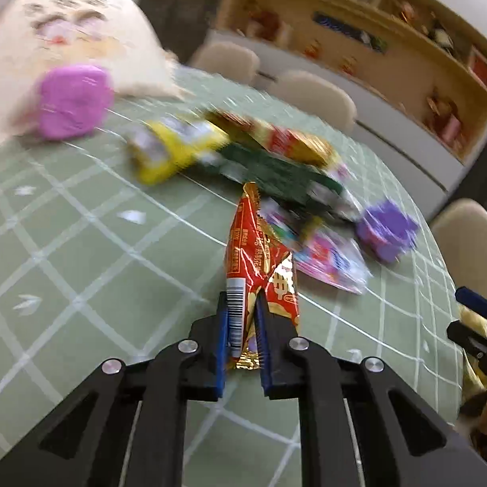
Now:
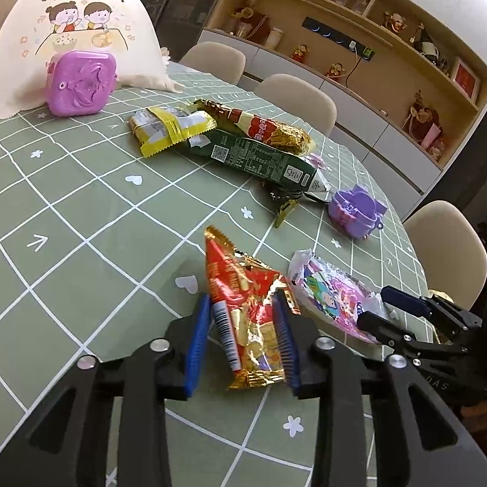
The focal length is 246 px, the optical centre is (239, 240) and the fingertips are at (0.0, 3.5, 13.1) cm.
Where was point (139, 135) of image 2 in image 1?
[139, 158]
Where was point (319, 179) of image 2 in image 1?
[347, 197]
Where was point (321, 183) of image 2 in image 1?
[348, 200]
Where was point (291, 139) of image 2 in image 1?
[313, 151]
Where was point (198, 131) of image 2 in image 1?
[208, 148]
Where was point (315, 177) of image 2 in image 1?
[342, 194]
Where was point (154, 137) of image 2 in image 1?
[155, 160]
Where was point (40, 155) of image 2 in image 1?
[31, 191]
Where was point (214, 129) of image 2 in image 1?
[227, 144]
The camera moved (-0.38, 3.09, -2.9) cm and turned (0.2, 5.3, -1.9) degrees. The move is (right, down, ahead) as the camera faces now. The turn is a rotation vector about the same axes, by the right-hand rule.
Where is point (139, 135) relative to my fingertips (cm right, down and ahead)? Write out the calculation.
In image 1: (139, 158)
Lens distortion: too large to triangulate
Estimated depth ≈ 22.1 cm
Right of the camera ≈ -10.3 cm
Down from the camera ≈ -10.8 cm
From the fingertips = (right, down, depth) − fingertips = (-10.3, -10.8, 22.1) − (0.0, 3.5, 13.1) = (-10.3, -14.3, 9.0) cm
Between the fingers? no
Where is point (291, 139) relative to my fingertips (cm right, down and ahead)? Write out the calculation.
In image 1: (313, 151)
Lens distortion: too large to triangulate
Estimated depth ≈ 23.7 cm
Right of the camera ≈ 5.4 cm
Down from the camera ≈ -10.6 cm
From the fingertips = (right, down, depth) − fingertips = (5.4, -10.6, 23.7) − (0.0, 3.5, 13.1) = (5.4, -14.1, 10.6) cm
Between the fingers? no
